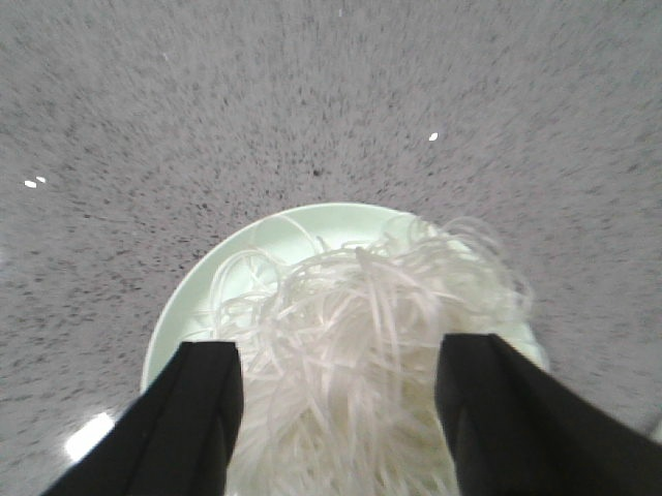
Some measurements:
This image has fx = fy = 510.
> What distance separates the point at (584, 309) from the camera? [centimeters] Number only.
27.7
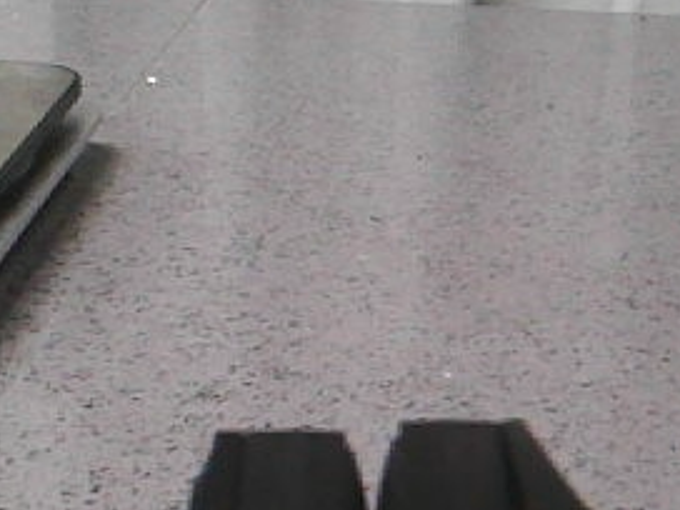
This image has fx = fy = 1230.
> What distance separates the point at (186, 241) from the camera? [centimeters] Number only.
43.3
